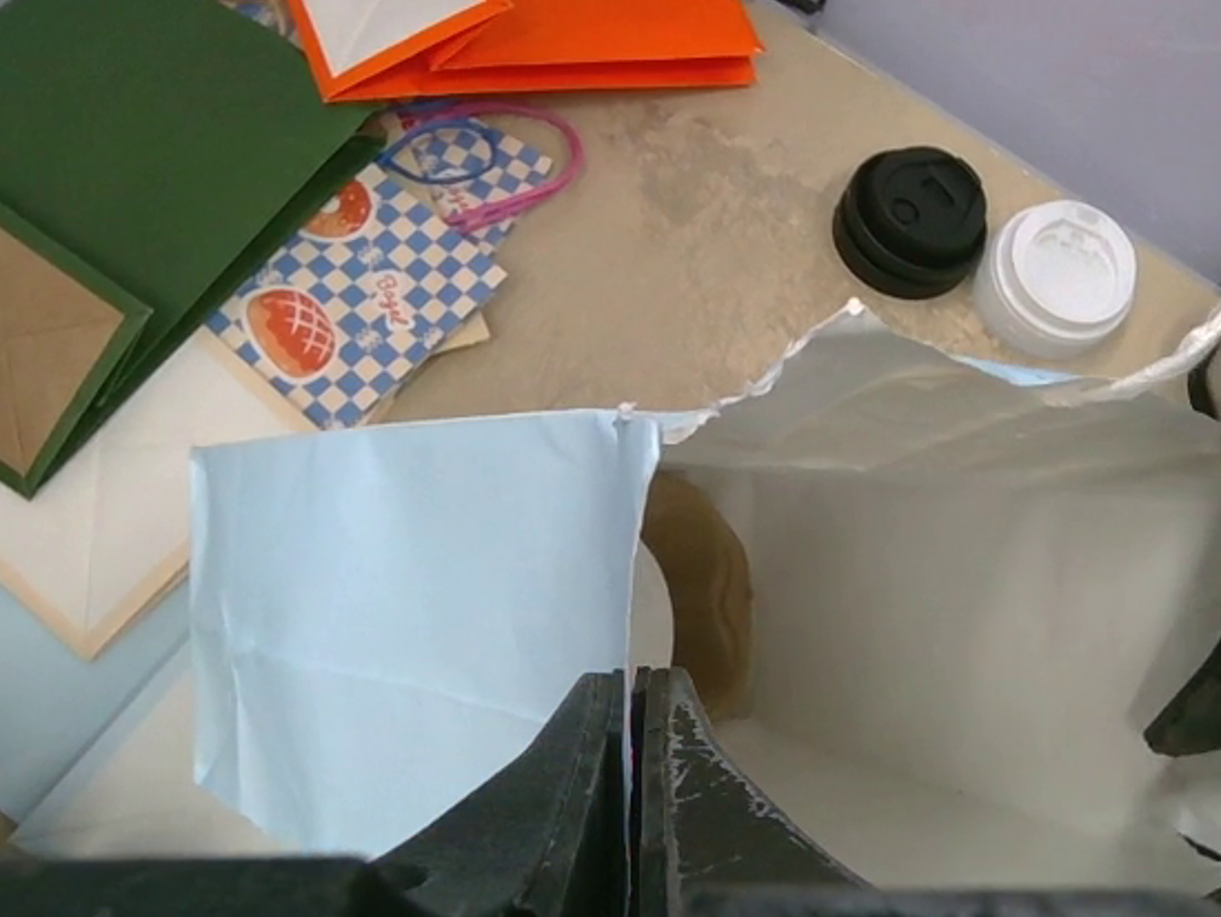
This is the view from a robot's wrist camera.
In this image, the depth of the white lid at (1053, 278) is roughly 54.5 cm.
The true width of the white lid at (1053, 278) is 9.4 cm.
